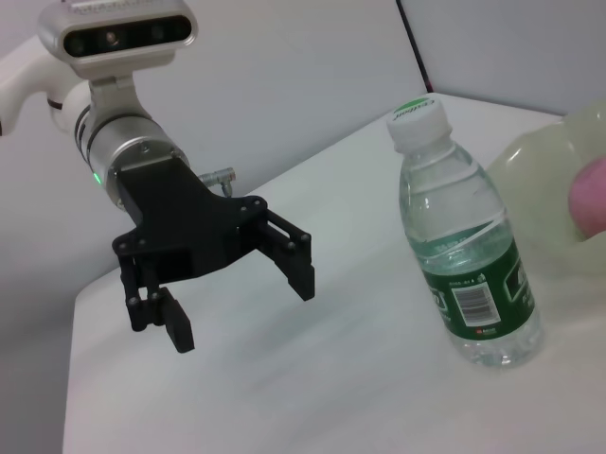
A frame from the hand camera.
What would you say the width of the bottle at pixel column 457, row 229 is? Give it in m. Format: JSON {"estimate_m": 0.057}
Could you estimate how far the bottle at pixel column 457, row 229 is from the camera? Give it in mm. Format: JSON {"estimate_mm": 326}
